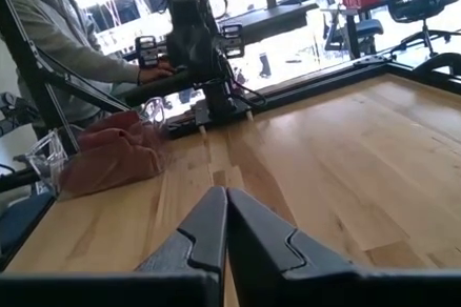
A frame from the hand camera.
Question: Considering only width, is the red hat too wide to pass between fingers opened to 73 millimetres?
Answer: yes

Question: Does the red hat have to shift right or left so it's in the horizontal middle of the photo?
Answer: right

